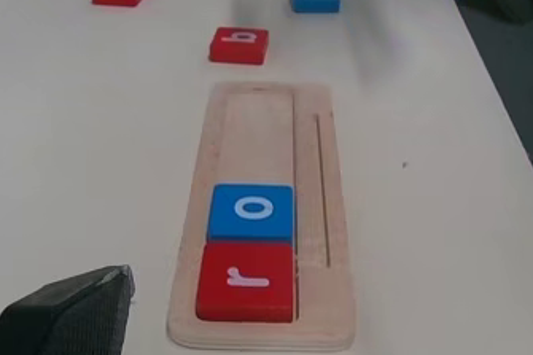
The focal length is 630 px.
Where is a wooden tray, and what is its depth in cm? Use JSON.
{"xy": [252, 120], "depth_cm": 27.7}
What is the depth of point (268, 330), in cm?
18.4
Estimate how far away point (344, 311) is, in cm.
19.4
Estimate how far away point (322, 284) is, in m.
0.201
